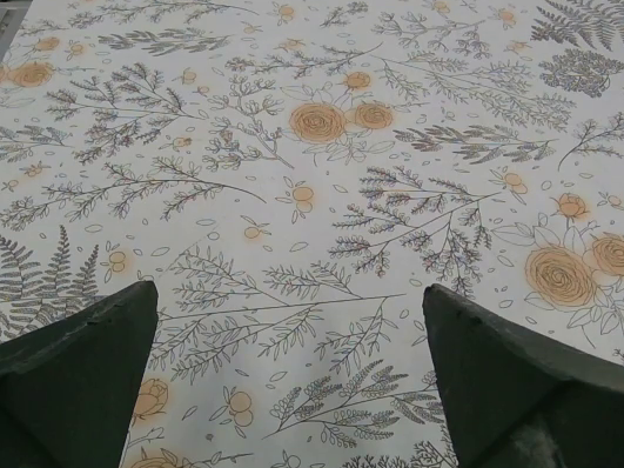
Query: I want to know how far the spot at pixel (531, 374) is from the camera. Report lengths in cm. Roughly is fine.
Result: About 8 cm.
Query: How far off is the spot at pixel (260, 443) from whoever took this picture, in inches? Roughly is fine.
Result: About 8 in.
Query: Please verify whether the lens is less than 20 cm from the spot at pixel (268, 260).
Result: No.
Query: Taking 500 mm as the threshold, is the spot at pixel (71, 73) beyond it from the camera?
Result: No.
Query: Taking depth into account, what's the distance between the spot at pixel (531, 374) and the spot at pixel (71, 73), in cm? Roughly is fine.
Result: About 37 cm.
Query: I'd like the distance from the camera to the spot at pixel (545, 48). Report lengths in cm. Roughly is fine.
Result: About 39 cm.
